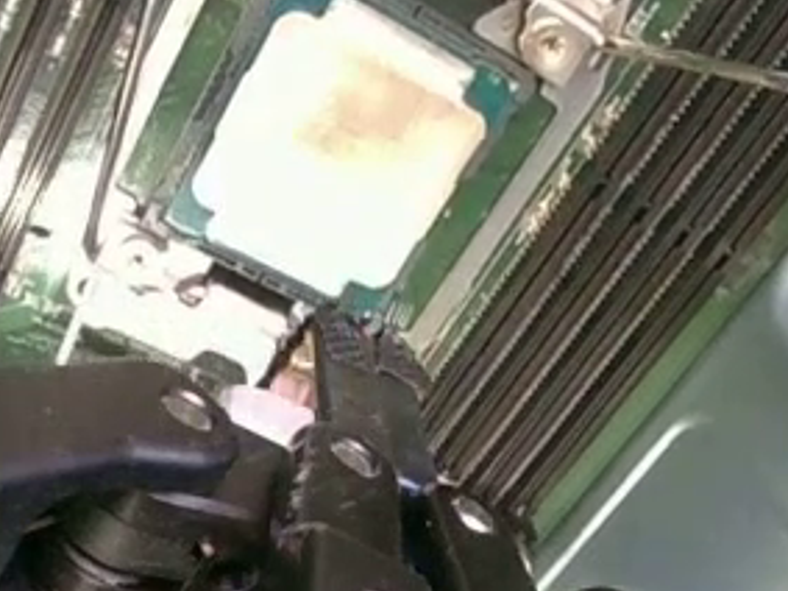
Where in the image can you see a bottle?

can't see any bottle

